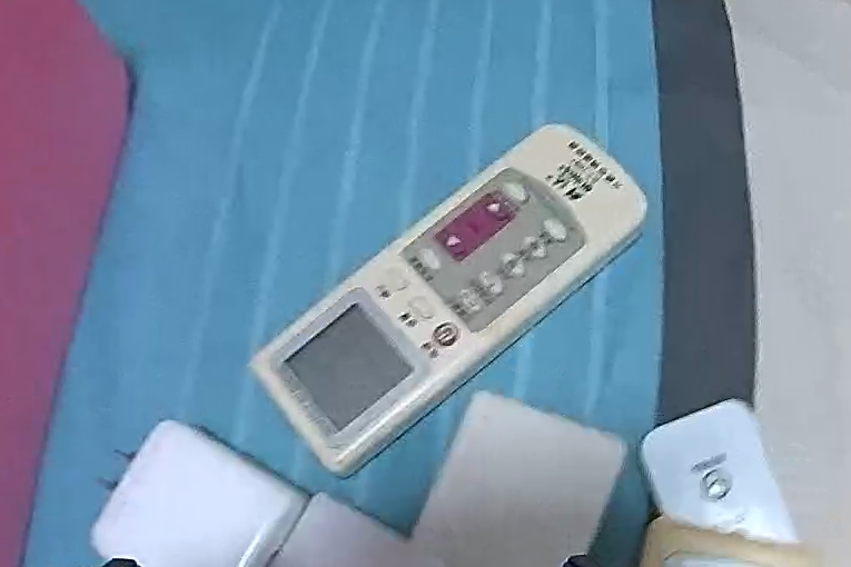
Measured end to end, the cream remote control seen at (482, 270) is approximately 13.7 centimetres.
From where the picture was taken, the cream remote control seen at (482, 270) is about 26.0 centimetres away.
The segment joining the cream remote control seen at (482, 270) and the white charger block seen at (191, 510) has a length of 11.8 centimetres.
